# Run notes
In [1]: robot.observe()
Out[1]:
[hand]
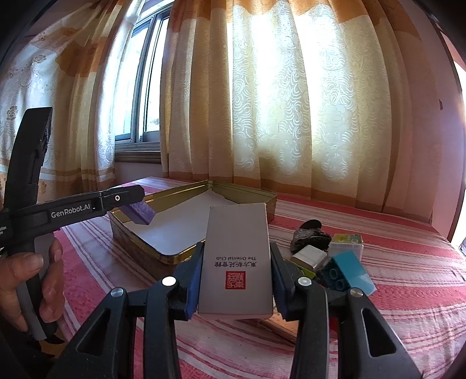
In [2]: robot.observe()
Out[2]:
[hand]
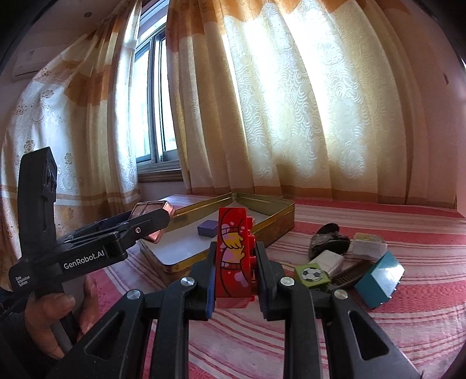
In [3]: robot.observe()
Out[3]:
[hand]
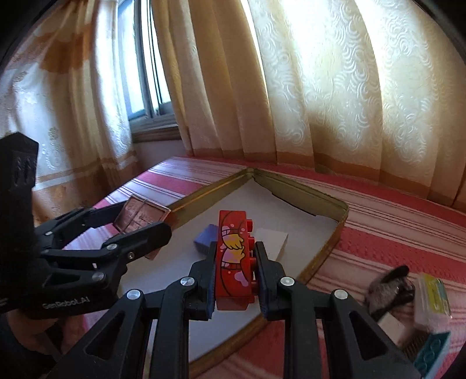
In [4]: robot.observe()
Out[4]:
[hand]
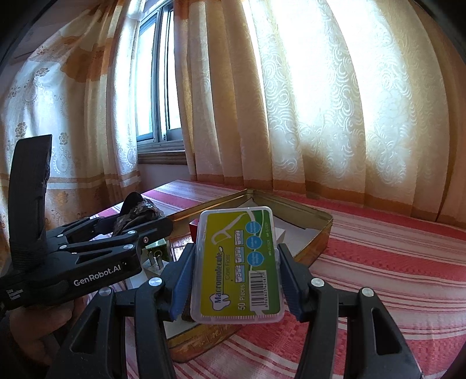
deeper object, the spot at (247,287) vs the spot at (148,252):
the spot at (148,252)
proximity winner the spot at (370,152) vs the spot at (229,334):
the spot at (229,334)
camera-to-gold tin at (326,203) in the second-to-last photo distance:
9.2 in
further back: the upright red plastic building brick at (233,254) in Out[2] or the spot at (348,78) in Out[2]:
the spot at (348,78) in Out[2]
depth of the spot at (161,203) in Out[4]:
18.3 in
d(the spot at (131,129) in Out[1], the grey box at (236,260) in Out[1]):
42.3 in
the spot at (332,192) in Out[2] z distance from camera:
19.2 in
